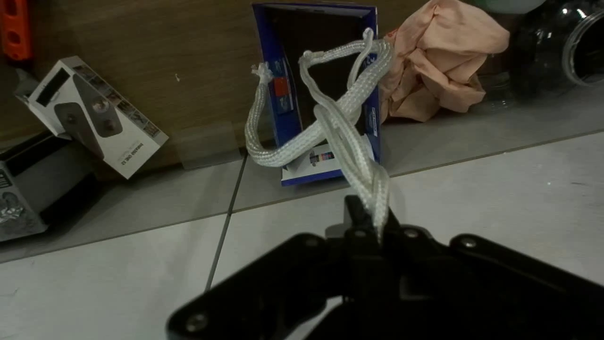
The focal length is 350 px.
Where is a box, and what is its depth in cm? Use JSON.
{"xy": [82, 110], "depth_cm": 67.2}
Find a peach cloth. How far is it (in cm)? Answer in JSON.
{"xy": [445, 38], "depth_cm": 60.4}
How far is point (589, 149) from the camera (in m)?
0.501
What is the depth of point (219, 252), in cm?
47.8
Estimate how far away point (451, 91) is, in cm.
63.8
